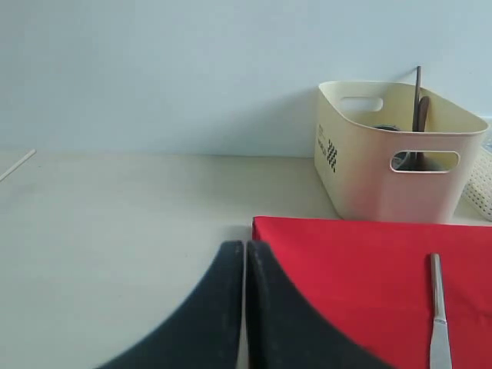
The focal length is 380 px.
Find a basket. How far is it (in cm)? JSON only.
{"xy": [354, 153], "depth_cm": 46.6}
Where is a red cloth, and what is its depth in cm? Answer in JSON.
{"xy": [363, 272], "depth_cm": 38.6}
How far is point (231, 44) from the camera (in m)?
0.613
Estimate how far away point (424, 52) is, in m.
0.620
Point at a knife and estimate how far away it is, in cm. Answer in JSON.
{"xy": [440, 341], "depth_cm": 32.9}
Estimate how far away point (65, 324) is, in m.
0.353
